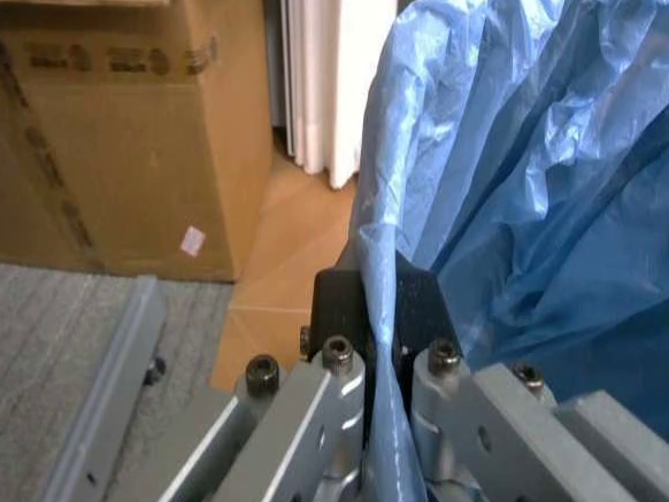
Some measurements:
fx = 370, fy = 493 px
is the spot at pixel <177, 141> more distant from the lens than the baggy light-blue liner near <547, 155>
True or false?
true

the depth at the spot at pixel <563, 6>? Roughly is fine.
16 cm

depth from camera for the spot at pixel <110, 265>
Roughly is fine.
67 cm

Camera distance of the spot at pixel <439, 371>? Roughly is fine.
9 cm

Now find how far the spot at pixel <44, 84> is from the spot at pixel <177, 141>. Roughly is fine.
17 cm

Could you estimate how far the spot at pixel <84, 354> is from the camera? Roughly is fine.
59 cm

